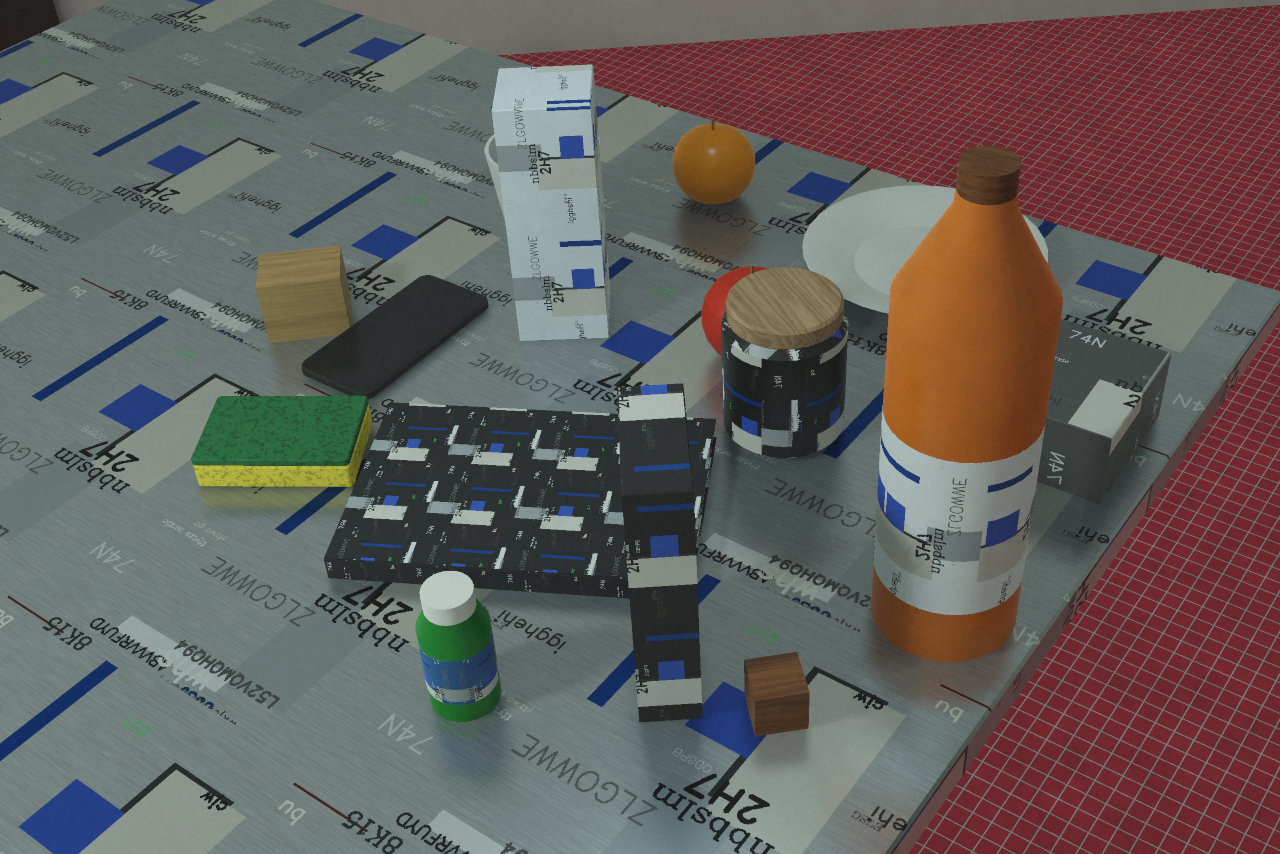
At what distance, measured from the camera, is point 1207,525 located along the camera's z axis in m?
2.266

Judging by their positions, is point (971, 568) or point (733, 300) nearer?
point (971, 568)

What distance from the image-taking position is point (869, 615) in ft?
3.116

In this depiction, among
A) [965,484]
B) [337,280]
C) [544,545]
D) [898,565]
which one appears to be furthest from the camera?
[337,280]

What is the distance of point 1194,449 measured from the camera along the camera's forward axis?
2.397m

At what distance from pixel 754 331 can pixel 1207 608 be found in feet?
4.509

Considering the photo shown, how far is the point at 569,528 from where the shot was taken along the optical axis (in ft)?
3.274

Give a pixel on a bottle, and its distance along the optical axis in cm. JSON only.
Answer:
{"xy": [457, 648], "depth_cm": 86.3}

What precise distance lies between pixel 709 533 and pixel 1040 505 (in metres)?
0.218

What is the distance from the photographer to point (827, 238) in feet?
4.114

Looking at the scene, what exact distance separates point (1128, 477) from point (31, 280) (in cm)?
88.3

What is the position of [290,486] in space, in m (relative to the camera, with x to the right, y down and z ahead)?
(-0.240, 0.041, 1.069)

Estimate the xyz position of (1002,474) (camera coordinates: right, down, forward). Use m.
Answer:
(0.193, 0.025, 0.827)

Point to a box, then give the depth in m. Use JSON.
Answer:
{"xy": [553, 200], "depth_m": 1.109}

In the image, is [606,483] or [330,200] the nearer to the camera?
[606,483]

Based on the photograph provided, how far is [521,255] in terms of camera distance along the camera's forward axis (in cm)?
113.9

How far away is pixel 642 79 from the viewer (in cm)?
344.7

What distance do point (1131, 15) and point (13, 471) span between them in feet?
10.133

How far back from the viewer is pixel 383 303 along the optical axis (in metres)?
1.223
